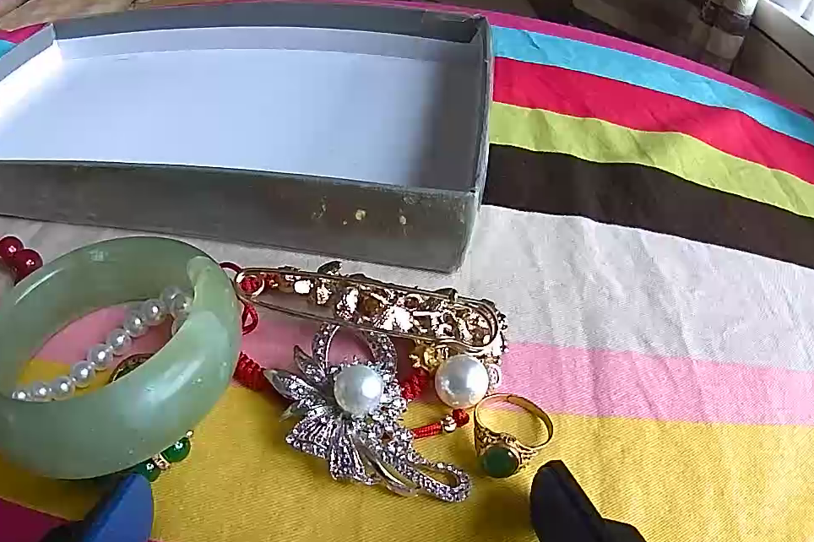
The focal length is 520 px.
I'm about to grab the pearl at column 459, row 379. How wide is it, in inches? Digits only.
0.5

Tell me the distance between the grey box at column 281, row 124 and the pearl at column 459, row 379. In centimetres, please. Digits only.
14.7

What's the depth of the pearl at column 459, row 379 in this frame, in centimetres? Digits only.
12.5

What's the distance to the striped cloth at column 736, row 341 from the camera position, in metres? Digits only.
0.143

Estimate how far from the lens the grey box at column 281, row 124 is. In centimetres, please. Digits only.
21.3

